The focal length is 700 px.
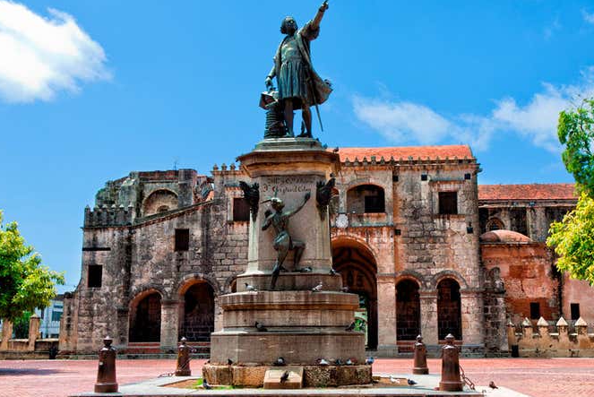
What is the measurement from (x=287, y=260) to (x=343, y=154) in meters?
27.3

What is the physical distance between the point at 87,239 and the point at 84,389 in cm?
2147

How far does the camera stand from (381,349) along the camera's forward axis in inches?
1356

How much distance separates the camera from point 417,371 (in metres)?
15.5

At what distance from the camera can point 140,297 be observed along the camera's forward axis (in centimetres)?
3707

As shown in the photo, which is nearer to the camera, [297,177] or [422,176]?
[297,177]

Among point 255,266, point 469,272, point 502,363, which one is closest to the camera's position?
point 255,266

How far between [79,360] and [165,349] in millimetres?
4236

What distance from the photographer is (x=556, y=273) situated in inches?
1531

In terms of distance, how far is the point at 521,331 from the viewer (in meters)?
35.4

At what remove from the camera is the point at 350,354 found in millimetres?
11615

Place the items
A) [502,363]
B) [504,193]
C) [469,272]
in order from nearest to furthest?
[502,363] → [469,272] → [504,193]

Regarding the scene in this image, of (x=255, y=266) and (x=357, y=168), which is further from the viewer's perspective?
(x=357, y=168)

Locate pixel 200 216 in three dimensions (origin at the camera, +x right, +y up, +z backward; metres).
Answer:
(-5.08, -0.94, -36.99)

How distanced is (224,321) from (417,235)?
966 inches

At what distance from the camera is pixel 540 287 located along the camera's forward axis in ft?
128

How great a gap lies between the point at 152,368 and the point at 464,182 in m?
18.1

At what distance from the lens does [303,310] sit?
11.7m

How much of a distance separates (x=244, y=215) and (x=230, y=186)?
167 centimetres

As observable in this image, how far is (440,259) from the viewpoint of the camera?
35.1m

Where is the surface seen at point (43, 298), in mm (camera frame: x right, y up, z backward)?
(-9304, -3685, -25942)

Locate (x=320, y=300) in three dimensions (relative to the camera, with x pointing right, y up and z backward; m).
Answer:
(0.39, -1.70, -11.67)

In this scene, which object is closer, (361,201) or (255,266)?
(255,266)
